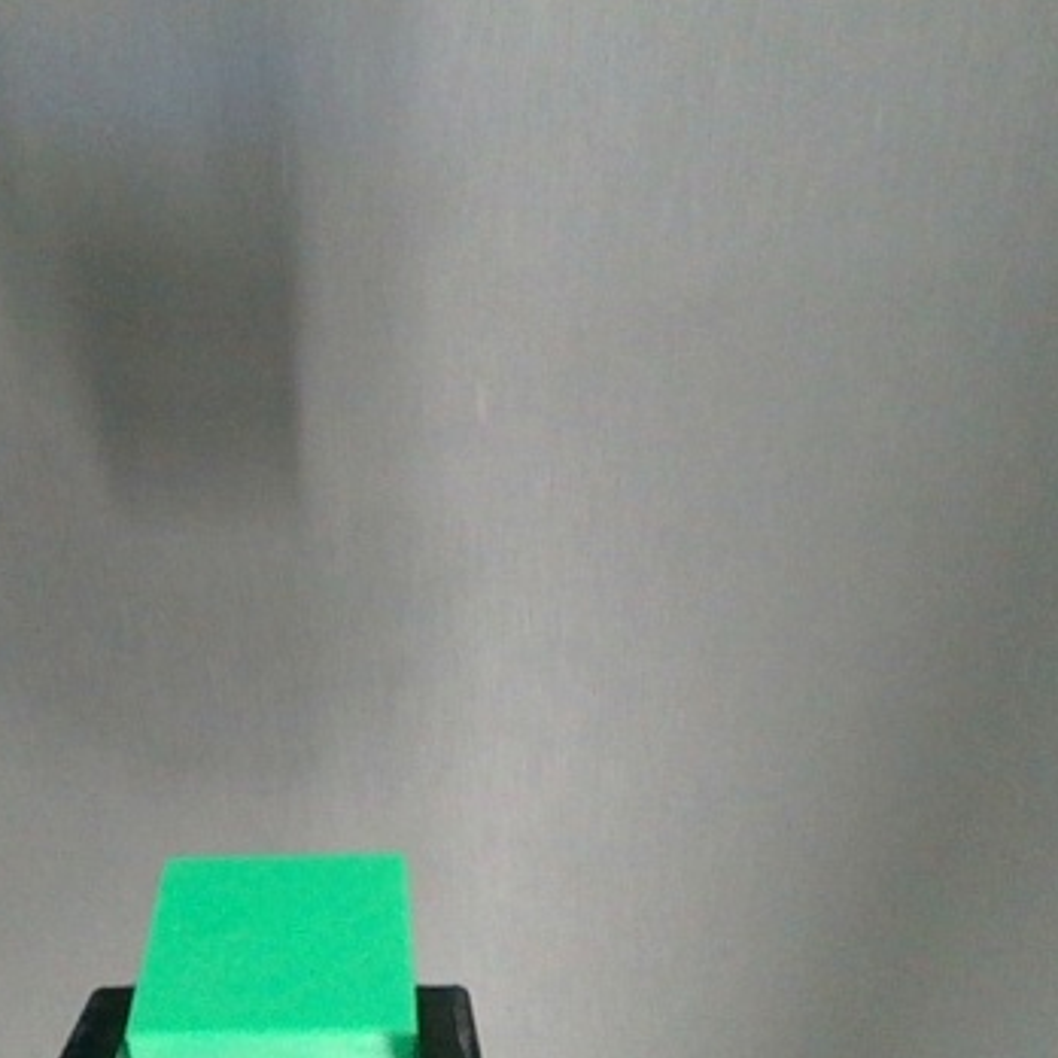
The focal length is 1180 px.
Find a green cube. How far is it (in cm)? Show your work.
Position in the image: (275, 1041)
Opposite edges: (129, 1042), (414, 1035)
Size in the image = √((414 − 129)² + (1042 − 1035)²) = 285 px
Physical size ≈ 3.4 cm
Distance = focal length × physical size ÷ size in the image = 1180 × 3.4 ÷ 285 = 14.1 cm
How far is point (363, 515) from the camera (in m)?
0.23
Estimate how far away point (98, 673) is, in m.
0.25
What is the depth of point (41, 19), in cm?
18.4
